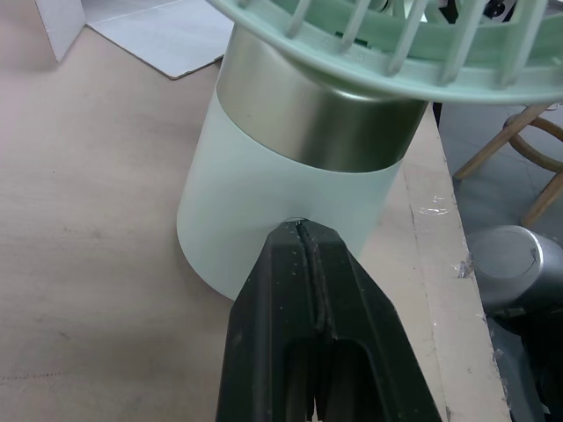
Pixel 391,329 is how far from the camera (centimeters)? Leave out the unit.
6.2
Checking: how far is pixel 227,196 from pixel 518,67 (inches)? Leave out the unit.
2.9
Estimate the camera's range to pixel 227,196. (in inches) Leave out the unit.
4.0
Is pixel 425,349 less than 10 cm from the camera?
No
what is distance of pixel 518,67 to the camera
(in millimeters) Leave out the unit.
60
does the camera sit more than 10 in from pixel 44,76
No
